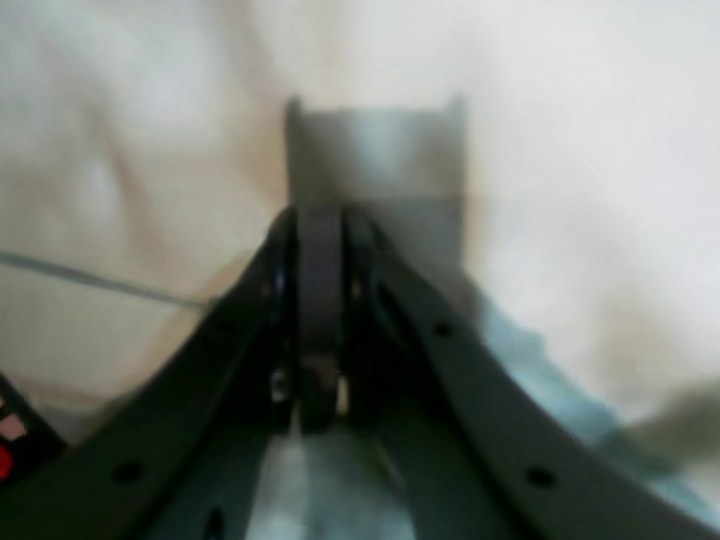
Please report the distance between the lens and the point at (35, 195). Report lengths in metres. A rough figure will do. The estimated depth of the point at (35, 195) from the camera is 0.15 metres.
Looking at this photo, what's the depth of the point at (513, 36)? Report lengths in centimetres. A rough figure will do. Relative to the camera, the point at (513, 36) sits at a depth of 10 centimetres.
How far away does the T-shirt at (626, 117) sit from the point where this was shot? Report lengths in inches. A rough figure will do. From the viewpoint of this photo, the T-shirt at (626, 117) is 4 inches away.
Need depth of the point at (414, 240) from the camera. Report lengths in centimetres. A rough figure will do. In camera coordinates, the point at (414, 240) has a depth of 12 centimetres.
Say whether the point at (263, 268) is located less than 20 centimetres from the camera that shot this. Yes
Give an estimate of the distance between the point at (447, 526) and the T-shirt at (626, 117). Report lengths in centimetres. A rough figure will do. As the crow flies, the point at (447, 526) to the T-shirt at (626, 117) is 8 centimetres.
